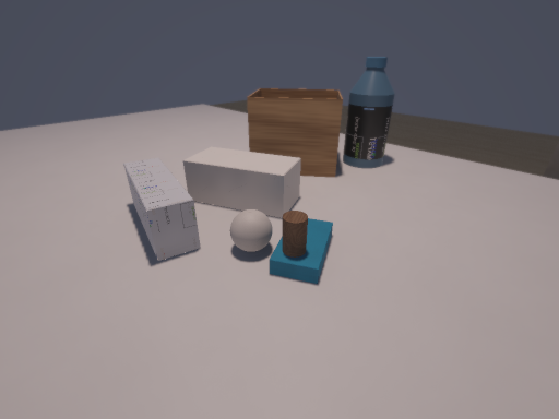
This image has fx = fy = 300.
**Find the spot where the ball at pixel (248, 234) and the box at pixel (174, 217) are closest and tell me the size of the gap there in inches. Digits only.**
1.2

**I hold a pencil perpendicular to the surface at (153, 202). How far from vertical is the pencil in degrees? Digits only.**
1

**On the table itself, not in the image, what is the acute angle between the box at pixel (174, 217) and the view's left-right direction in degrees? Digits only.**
58

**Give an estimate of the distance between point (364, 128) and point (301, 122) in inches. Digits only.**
4.1

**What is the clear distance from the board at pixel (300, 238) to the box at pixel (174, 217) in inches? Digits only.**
3.0

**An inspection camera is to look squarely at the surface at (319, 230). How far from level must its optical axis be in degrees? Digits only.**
90

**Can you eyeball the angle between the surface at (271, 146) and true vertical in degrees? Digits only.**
0

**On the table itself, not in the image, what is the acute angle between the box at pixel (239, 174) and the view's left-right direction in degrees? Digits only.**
21

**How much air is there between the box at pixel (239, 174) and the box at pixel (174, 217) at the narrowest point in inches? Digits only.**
0.9

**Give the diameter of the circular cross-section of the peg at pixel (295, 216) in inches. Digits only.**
0.8

